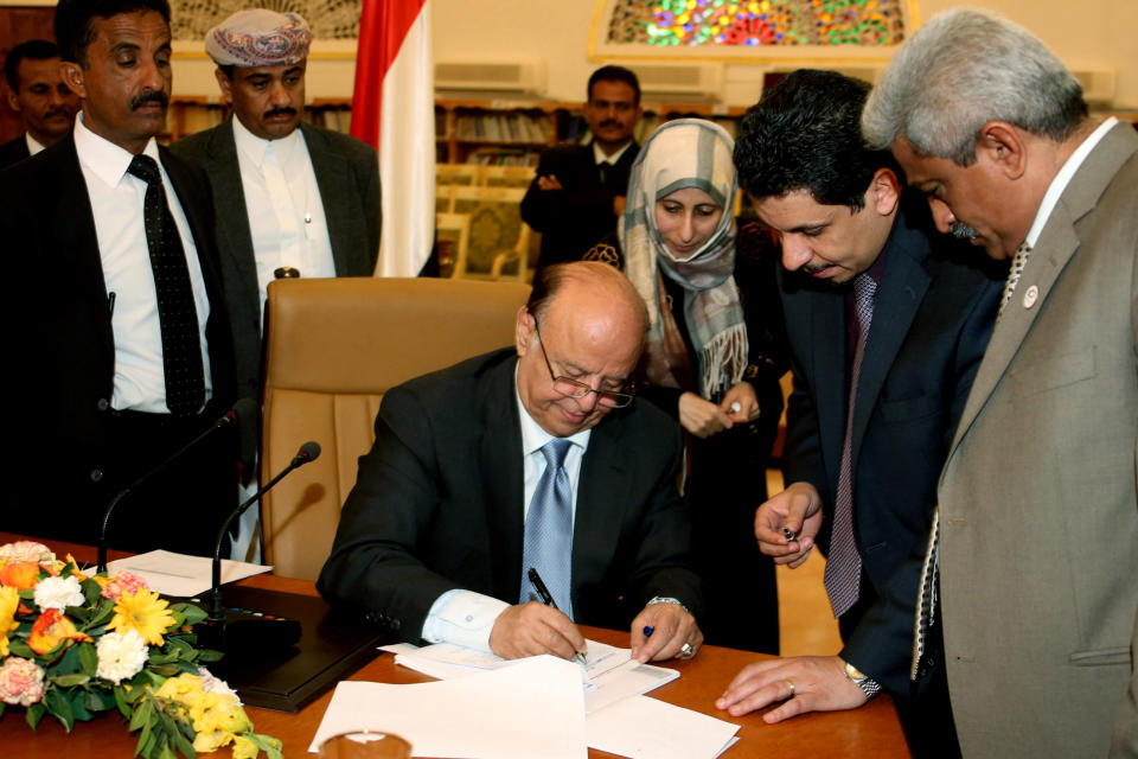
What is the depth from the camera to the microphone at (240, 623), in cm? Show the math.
Edge pixels: (301, 446), (278, 654)
Real size across the view ≈ 30.2 cm
Apparent size = √((301 - 278)² + (654 - 446)²) = 209 px
Focal length ≈ 1050 px
Depth = focal length · real size / apparent size = 1050 · 30.2 / 209 = 151.7 cm
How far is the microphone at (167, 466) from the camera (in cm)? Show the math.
Edge pixels: (228, 411), (96, 562)
Real size across the view ≈ 33.1 cm
Apparent size = √((228 - 96)² + (562 - 411)²) = 201 px
Depth = focal length · real size / apparent size = 1050 · 33.1 / 201 = 172.9 cm
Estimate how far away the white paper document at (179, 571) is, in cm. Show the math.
Edge pixels: (107, 564), (271, 569)
Real size across the view ≈ 29.3 cm
Apparent size = √((271 - 107)² + (569 - 564)²) = 164 px
Depth = focal length · real size / apparent size = 1050 · 29.3 / 164 = 187.6 cm
